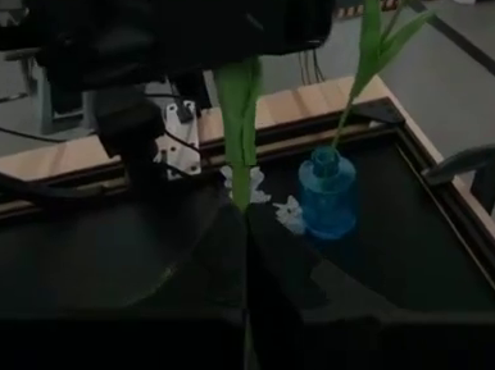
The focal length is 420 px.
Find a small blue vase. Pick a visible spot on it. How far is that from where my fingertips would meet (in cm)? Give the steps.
Where the fingertips would meet: pixel (245, 222), depth ≈ 10.9 cm
Small blue vase: pixel (327, 196), depth ≈ 45.2 cm
Ahead = object depth - fingertip depth = 45.2 - 10.9 = 34.3 cm
Right of the fingertips ≈ 12.2 cm
Down from the fingertips ≈ 3.0 cm
Total distance = √(ahead² + right² + down²) = √(34.3² + 12.2² + 3.0²) = 36.5 cm
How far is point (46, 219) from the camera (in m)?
0.622
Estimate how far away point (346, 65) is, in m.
2.281
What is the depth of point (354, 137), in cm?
59.5
